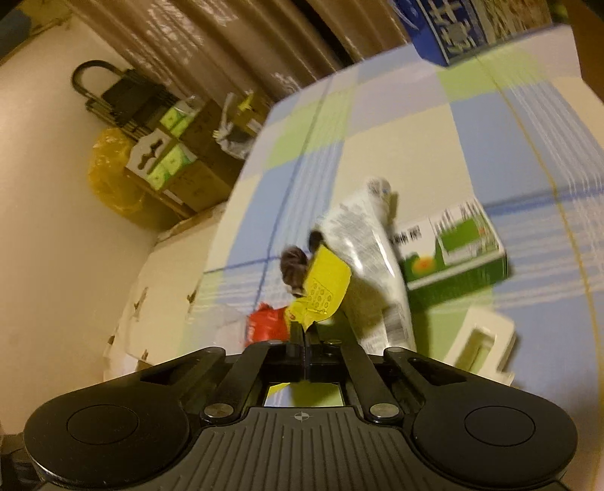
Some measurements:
Operator: Is the point at (345, 31) farther from the camera than the point at (451, 394), or is it the other way around?
Robot: point at (345, 31)
Operator: Is the point at (298, 147) farther from the camera than the point at (439, 436), or is it the other way around?
Robot: point at (298, 147)
Operator: Is the point at (144, 226) farther from the camera than the point at (150, 134), or is it the other way around?
Robot: point at (144, 226)
Operator: What's the as-the-crow-flies distance from the point at (451, 394) to the point at (298, 147)? (in cm) Digits only.
Robot: 41.0
